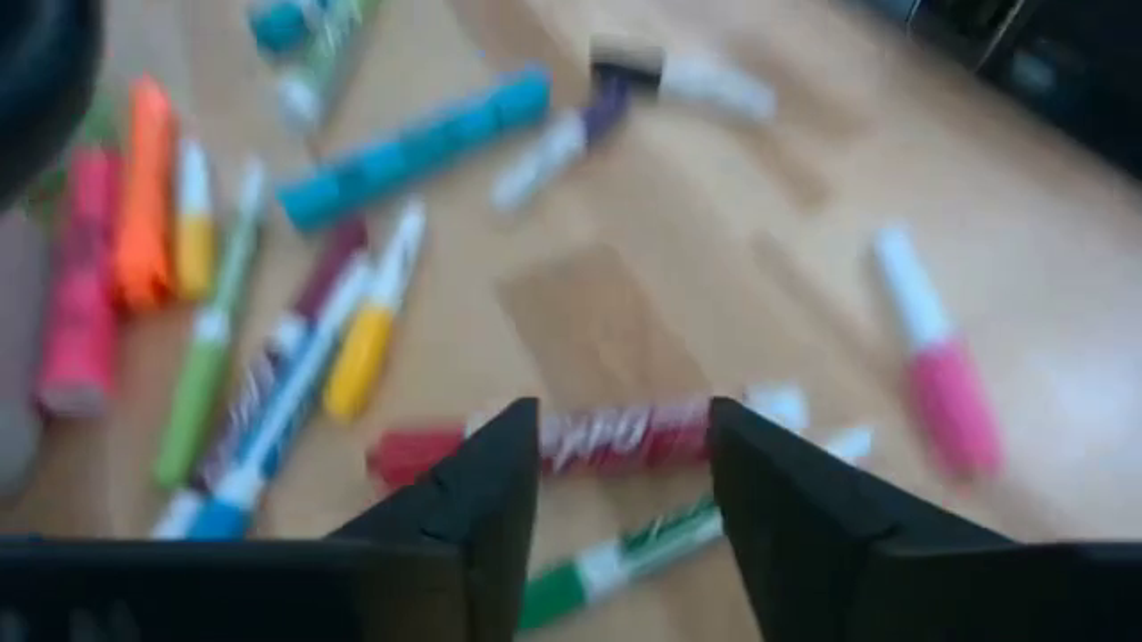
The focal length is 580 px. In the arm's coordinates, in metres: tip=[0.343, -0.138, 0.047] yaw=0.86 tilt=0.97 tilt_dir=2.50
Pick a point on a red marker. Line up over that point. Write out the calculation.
Red marker: pixel (589, 439)
Going straight down, the gripper lands at: (634, 523)
Offset right in the picture: about -0.011 m
Offset up in the picture: about 0.019 m
Picture right, in the arm's axes = (cos(yaw), sin(yaw)) = (cos(0.86), sin(0.86)) = (0.652, 0.758)
Picture up, in the arm's axes = (-sin(yaw), cos(yaw)) = (-0.758, 0.652)
Move = offset right * picture right + offset up * picture up = -0.011 * (0.652, 0.758) + 0.019 * (-0.758, 0.652) = (-0.022, 0.004) m
Target = tip + move = (0.343, -0.138) + (-0.022, 0.004) = (0.321, -0.134) m
Length of the move = sqrt((-0.022)^2 + 0.004^2) = 0.022 m
Lined up before the move (within 0.02 m)? 0.022 >= 0.02, so no
